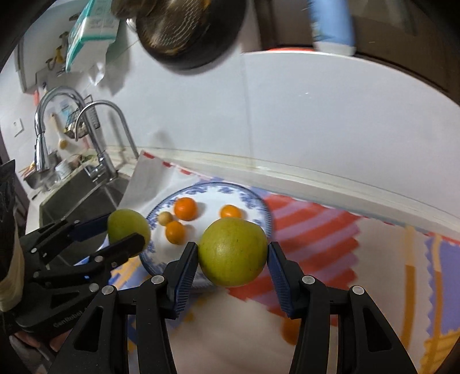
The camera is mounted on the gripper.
1. In the real world, how wide is the big yellow-green fruit at (233, 246)? Tell me briefly.
To grasp the big yellow-green fruit at (233, 246), the gripper must open about 45 mm.
2. Can you estimate how far the blue-patterned white plate at (211, 196) is from the big yellow-green fruit at (233, 246)? Tell me briefly.
Straight-line distance, the big yellow-green fruit at (233, 246) to the blue-patterned white plate at (211, 196): 235 mm.
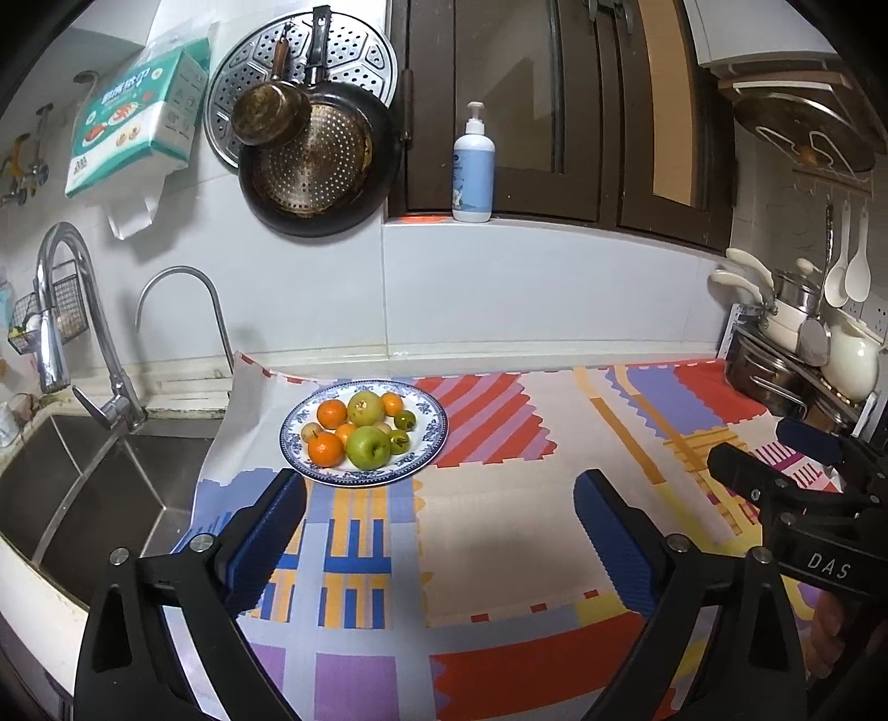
3. Can you estimate how far the small orange at (325, 449) is from the blue-patterned plate at (430, 434)? Tell me briefly.
Straight-line distance, the blue-patterned plate at (430, 434) to the small orange at (325, 449): 131 mm.
